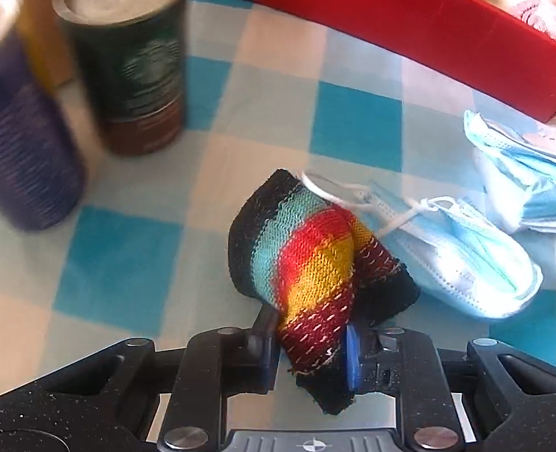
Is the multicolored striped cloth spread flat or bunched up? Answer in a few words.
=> Bunched up
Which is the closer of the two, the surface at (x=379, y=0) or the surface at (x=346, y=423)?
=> the surface at (x=346, y=423)
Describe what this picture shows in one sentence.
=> A black gripper holds a multicolored striped cloth over a blue and white checked surface, with light blue face masks, two cans and a red object nearby.
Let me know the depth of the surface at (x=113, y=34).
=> 5.2in
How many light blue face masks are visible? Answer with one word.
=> Two
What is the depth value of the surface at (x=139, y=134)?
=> 7.5in
